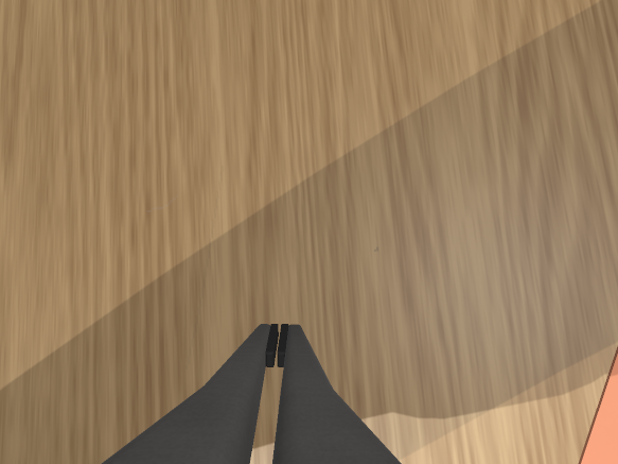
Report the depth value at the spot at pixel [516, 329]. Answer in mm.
Approximately 137 mm.
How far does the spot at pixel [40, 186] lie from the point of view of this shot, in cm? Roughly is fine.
Approximately 17 cm.
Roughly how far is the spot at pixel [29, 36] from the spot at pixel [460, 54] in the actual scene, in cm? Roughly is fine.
Approximately 18 cm.
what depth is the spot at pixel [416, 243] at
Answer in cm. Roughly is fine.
Approximately 15 cm.
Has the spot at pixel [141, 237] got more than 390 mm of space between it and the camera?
No.
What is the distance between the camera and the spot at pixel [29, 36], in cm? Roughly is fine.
Approximately 18 cm.
